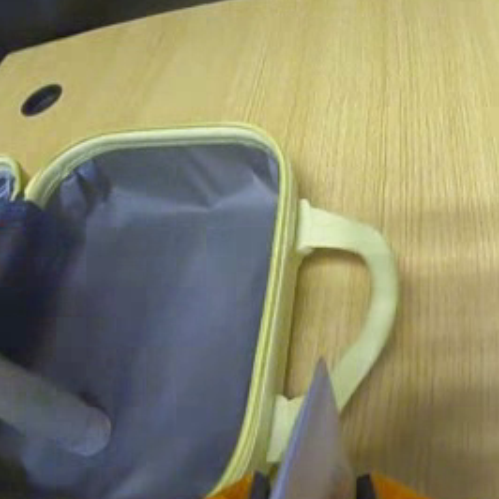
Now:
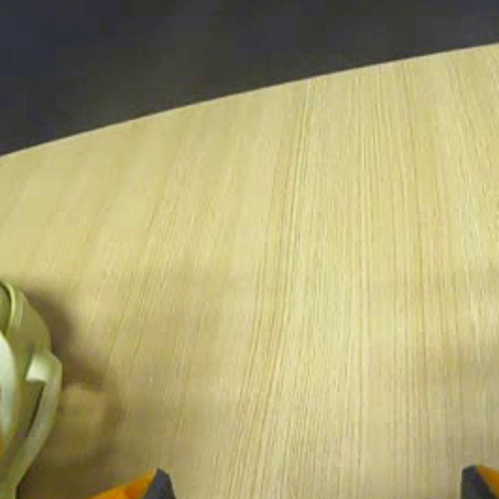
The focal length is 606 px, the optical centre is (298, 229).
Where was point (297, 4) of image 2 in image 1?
out of view
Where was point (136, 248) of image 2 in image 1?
[380, 114]
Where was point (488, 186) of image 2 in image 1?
out of view
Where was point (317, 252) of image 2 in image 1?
out of view
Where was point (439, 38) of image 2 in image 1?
out of view
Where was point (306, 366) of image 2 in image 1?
out of view
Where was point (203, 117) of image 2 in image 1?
out of view
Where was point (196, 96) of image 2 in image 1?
out of view
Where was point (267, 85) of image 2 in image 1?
out of view
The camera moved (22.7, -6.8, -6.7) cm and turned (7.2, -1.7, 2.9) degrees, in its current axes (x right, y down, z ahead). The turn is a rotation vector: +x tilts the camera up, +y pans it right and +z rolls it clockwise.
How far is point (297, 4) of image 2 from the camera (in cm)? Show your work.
In image 1: out of view, so can't triangulate
Depth ~ 54.4 cm
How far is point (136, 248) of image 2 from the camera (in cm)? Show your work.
In image 1: (380, 114)
Lens distortion: too large to triangulate
Depth ~ 55.0 cm
